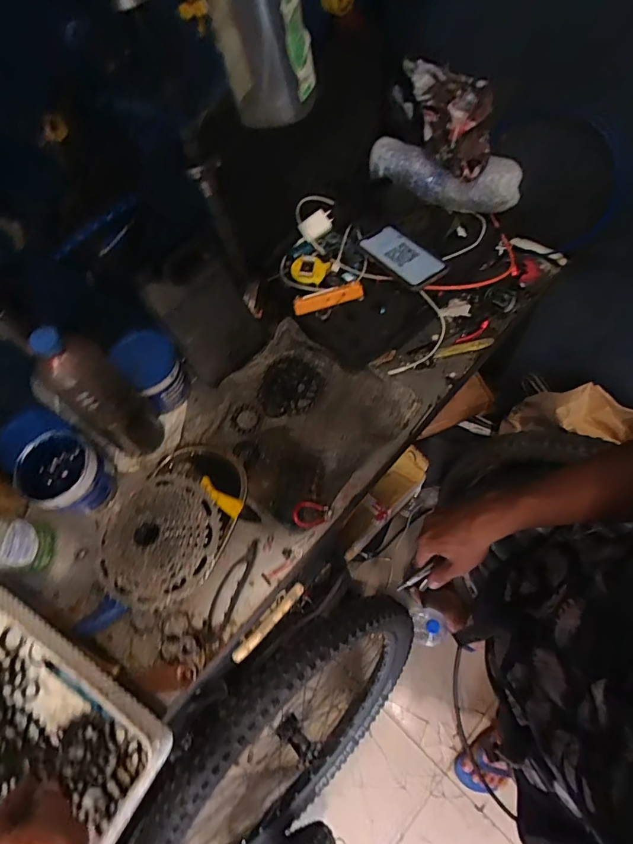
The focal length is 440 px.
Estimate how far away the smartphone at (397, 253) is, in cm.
72.2
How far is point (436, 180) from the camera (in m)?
0.711
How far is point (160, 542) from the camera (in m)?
0.581
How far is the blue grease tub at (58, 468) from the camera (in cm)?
65.1
